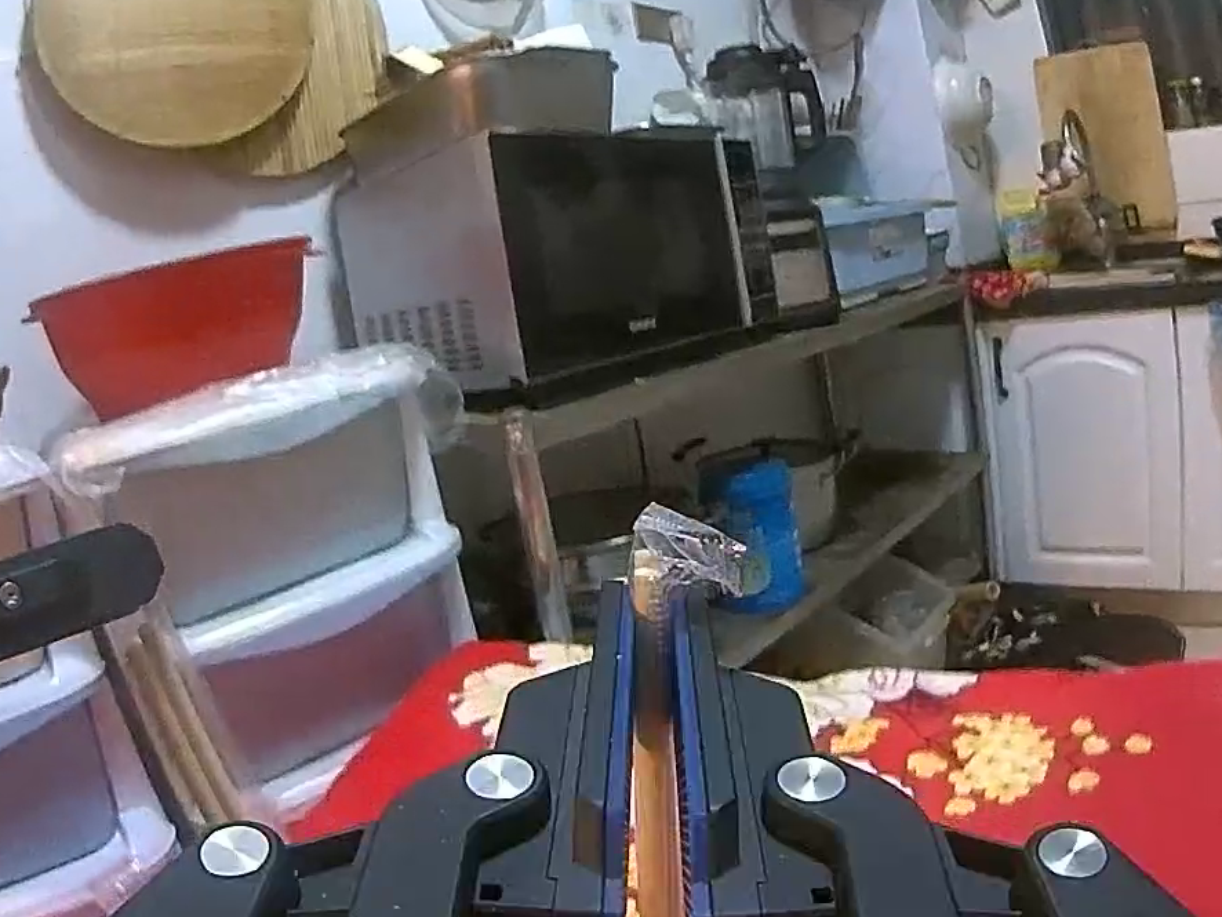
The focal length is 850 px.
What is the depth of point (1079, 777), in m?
0.404
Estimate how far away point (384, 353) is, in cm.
72.9
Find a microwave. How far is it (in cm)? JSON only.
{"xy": [555, 265], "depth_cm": 86.4}
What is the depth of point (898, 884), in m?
0.064
